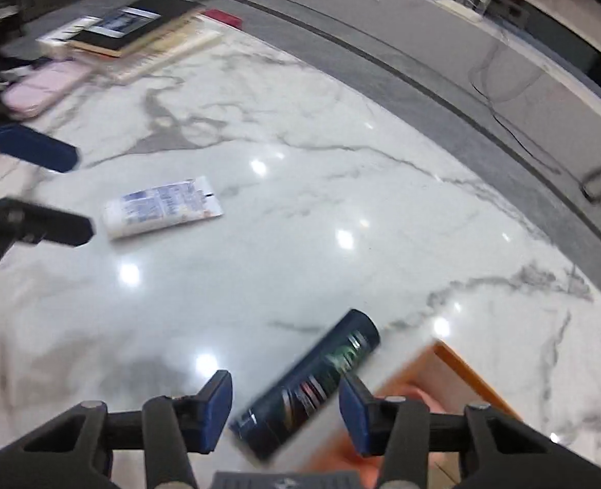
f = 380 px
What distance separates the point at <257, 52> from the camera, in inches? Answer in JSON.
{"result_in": 23.4}
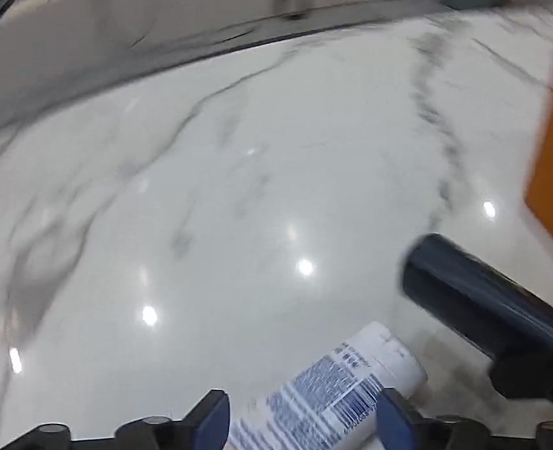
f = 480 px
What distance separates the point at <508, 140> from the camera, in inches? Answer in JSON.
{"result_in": 14.1}
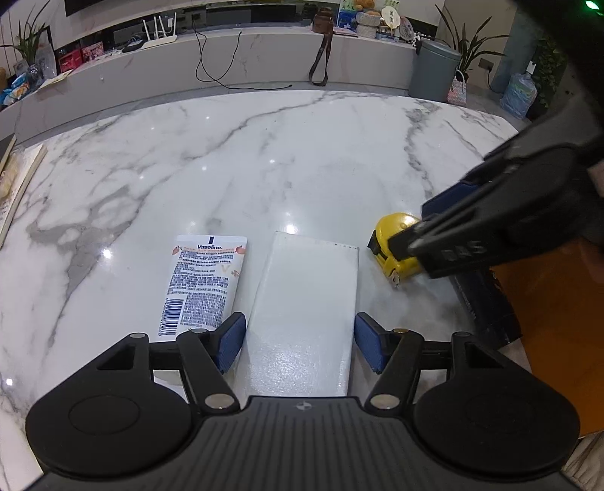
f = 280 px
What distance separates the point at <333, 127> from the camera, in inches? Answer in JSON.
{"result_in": 13.1}
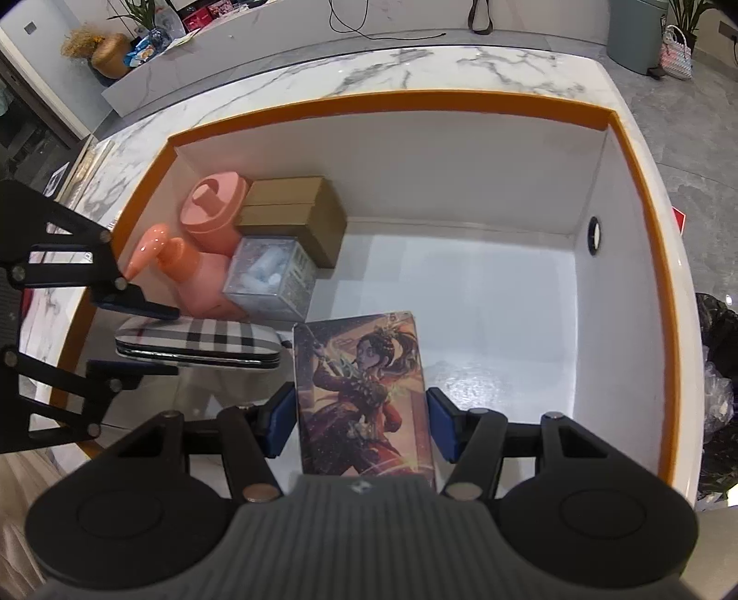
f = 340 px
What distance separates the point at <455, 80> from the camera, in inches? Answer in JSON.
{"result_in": 12.9}
